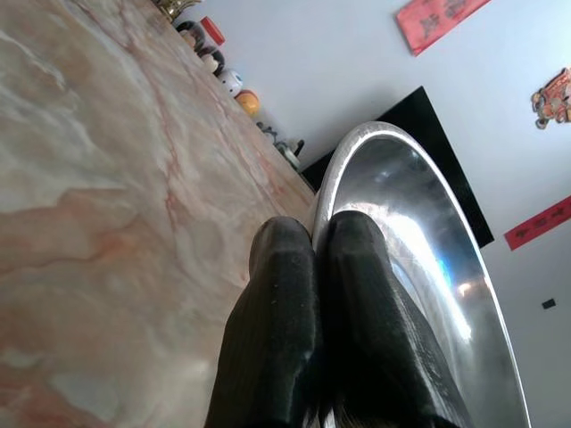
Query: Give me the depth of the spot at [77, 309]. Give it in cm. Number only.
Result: 19.2
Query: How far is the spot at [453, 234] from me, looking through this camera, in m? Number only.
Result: 0.217
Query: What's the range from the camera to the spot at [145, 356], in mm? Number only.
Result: 211
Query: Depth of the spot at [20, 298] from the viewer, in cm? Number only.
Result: 17.1
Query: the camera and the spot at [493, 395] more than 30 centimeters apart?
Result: no
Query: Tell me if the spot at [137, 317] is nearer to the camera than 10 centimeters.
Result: no
